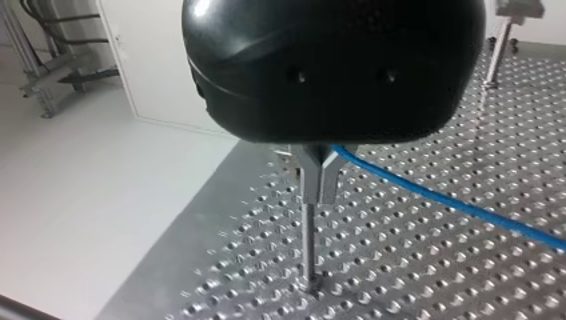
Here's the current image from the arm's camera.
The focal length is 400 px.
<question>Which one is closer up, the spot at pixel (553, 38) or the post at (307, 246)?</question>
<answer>the post at (307, 246)</answer>
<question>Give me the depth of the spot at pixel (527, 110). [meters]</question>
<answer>roughly 0.470 meters</answer>
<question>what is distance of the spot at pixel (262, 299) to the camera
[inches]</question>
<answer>roughly 11.6 inches</answer>
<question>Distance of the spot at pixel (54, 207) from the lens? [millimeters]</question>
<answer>roughly 1388 millimeters</answer>
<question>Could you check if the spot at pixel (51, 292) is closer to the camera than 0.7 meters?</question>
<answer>no</answer>
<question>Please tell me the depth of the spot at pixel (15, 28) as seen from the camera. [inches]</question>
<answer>roughly 63.4 inches</answer>
